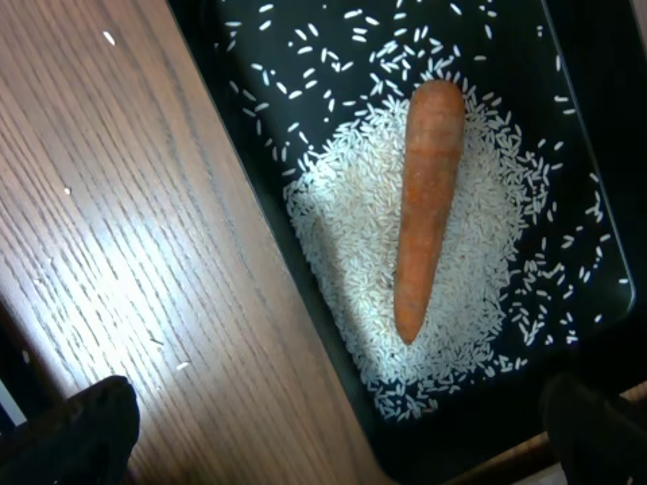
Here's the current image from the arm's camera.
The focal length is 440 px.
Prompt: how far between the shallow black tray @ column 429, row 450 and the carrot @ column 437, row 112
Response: 17.1 centimeters.

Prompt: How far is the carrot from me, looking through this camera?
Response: 20.1 centimeters.

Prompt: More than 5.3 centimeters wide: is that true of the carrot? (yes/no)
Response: No.

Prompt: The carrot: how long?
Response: 12.1 centimeters.

